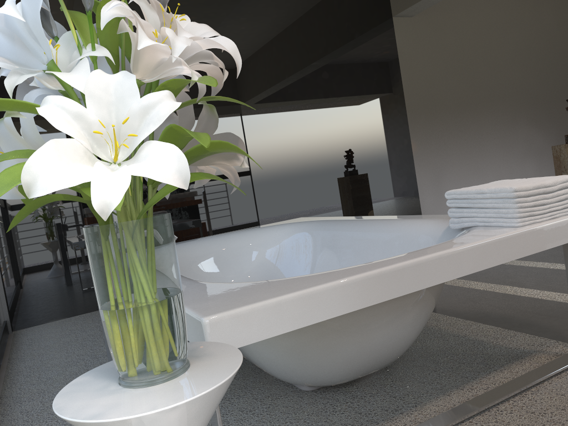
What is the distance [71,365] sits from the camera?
2.56 meters

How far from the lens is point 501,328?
6.86ft

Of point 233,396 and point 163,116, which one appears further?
point 233,396

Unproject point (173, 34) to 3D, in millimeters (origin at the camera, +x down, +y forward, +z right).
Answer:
(-247, 699, -157)

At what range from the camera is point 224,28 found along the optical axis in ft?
14.4

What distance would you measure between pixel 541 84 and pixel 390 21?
8.05ft

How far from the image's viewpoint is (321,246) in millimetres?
2757

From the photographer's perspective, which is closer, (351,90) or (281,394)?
(281,394)

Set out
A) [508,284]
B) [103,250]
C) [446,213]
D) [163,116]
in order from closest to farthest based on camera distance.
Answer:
[163,116], [103,250], [508,284], [446,213]

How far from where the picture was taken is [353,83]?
5.01 m

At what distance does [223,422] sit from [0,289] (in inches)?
103

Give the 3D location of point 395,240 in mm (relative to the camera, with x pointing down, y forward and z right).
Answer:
(145, 2206, 499)

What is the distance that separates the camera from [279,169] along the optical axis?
461 centimetres

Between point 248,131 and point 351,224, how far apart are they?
2.18 m

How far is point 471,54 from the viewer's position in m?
5.77

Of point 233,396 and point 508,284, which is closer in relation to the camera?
point 233,396

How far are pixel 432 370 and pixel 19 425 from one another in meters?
1.58

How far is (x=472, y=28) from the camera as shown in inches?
228

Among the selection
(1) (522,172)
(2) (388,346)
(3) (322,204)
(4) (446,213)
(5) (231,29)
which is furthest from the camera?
(1) (522,172)

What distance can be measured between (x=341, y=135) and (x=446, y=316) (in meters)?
2.87

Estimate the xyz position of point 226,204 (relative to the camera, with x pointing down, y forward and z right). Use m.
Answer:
(-0.03, 4.36, -0.51)

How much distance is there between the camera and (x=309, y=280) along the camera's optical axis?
1250 mm

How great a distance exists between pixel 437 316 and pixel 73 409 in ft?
6.48
